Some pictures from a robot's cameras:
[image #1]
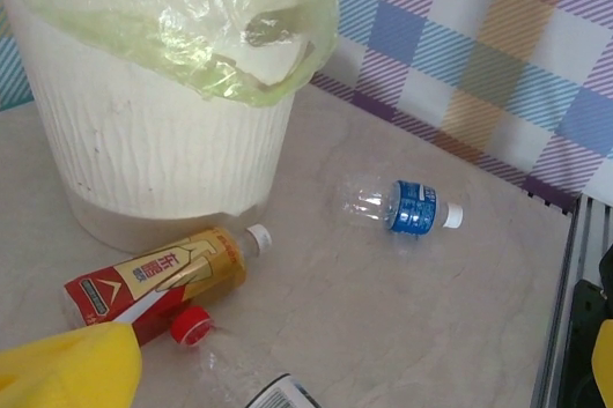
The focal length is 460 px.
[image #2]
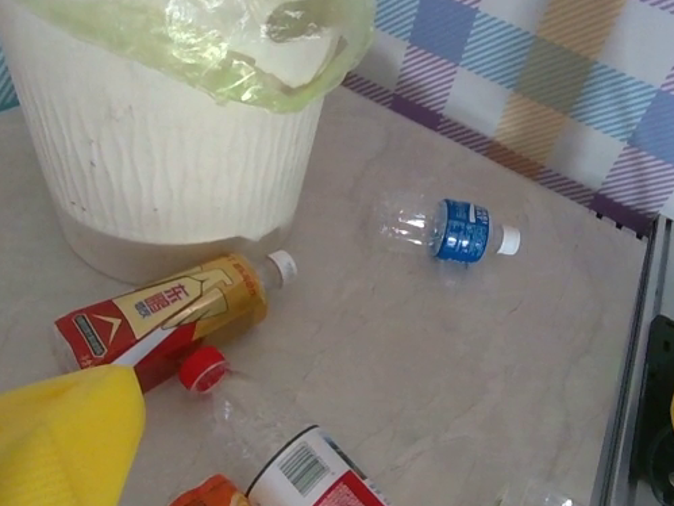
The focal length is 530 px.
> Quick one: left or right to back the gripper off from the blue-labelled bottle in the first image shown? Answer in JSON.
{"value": "left"}
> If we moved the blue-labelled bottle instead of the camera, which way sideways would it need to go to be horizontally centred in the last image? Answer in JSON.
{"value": "left"}
